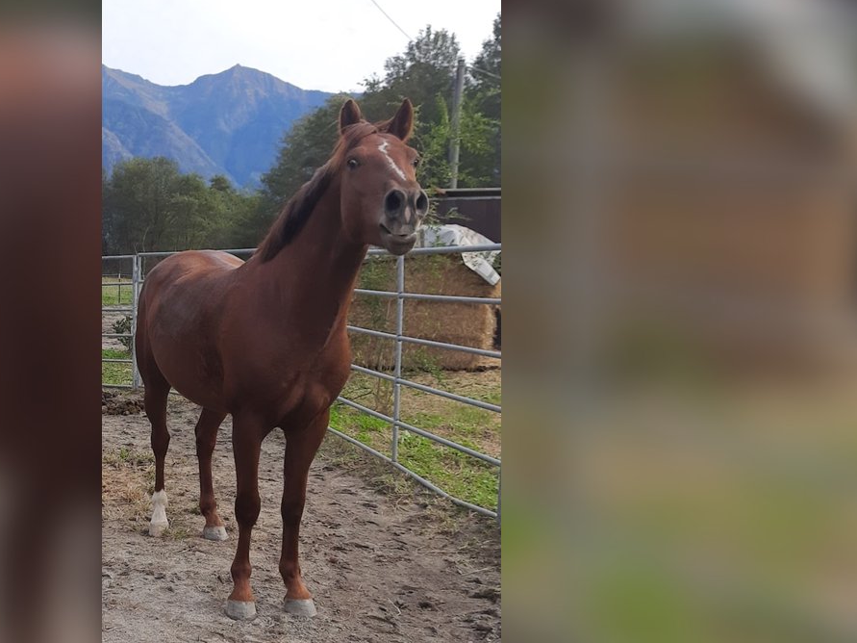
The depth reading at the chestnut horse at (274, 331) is 3.57 m.
